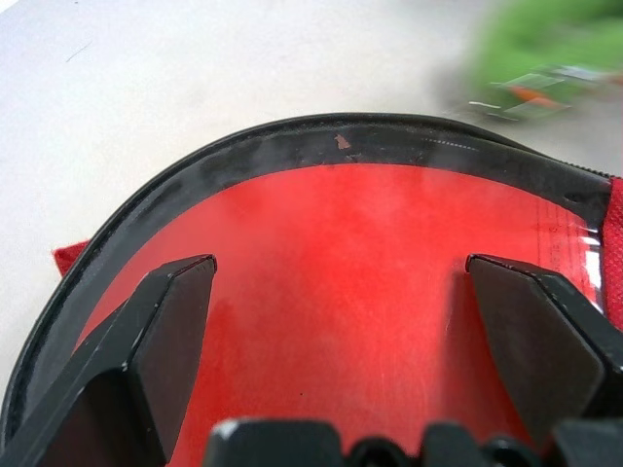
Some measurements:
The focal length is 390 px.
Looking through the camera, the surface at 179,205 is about 138 millimetres away.
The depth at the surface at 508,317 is 85 millimetres.
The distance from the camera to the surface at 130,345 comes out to 61 millimetres.
